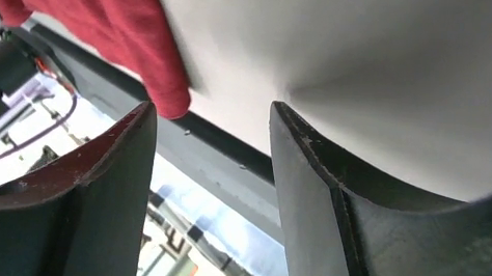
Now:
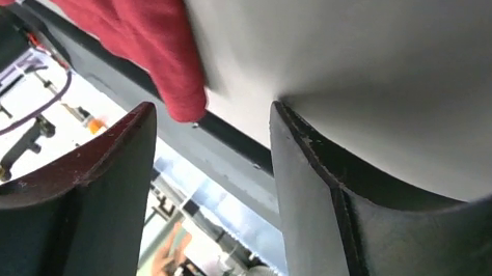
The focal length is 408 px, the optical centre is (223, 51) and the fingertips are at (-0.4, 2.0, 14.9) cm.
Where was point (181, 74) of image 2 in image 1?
[165, 71]
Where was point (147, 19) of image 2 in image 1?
[132, 20]
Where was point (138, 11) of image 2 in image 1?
[124, 14]
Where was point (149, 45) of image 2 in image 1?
[136, 45]
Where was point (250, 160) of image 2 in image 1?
[237, 161]
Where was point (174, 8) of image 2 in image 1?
[154, 10]
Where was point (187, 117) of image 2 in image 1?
[172, 113]
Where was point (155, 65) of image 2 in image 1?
[141, 65]
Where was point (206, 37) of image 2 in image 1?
[185, 38]
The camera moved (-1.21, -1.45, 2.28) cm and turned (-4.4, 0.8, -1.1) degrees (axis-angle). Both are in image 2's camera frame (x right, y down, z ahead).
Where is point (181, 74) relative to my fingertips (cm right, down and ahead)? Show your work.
Same point in image 1: (165, 71)
Lens distortion: small
With the camera's turn undone = (165, 71) rotated by (4.4, -0.8, 1.1) degrees = (159, 38)
Shift in y = 38 - 74 = -36 px
Pixels from centre = 38 - 51 = -13 px
Depth = (focal length * move down - pixels from centre * move ahead) / shift = (408 * (-1.45) - (-13) * 2.28) / (-36) = (-591.6 - (-29.64)) / (-36) = -561.96 / (-36) = 15.6 cm
Right of the camera = (x - centre x) * depth / focal length = (181 - 223) * 15.6 / 408 = -1.6 cm
Down from the camera = (y - centre y) * depth / focal length = (74 - 51) * 15.6 / 408 = 0.9 cm
From the fingertips = (right, down, depth) - fingertips = (-1.6, 0.9, 15.6) - (-0.4, 2.0, 14.9) = (-1.2, -1.1, 0.7) cm
Would closing now pinch that exact spot? maybe
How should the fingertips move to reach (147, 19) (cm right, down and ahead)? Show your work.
Same point in image 1: (132, 20)
Lens distortion: small
With the camera's turn undone = (132, 20) rotated by (4.4, -0.8, 1.1) degrees = (126, -14)
Shift in y = -14 - 19 = -33 px
Pixels from centre = -14 - 51 = -65 px
Depth = (focal length * move down - pixels from centre * move ahead) / shift = (408 * (-1.45) - (-65) * 2.28) / (-33) = (-591.6 - (-148.2)) / (-33) = -443.4 / (-33) = 13.4 cm
Right of the camera = (x - centre x) * depth / focal length = (147 - 223) * 13.4 / 408 = -2.5 cm
Down from the camera = (y - centre y) * depth / focal length = (19 - 51) * 13.4 / 408 = -1.1 cm
From the fingertips = (right, down, depth) - fingertips = (-2.5, -1.1, 13.4) - (-0.4, 2.0, 14.9) = (-2.1, -3.1, -1.5) cm
Would closing now pinch that exact spot? no
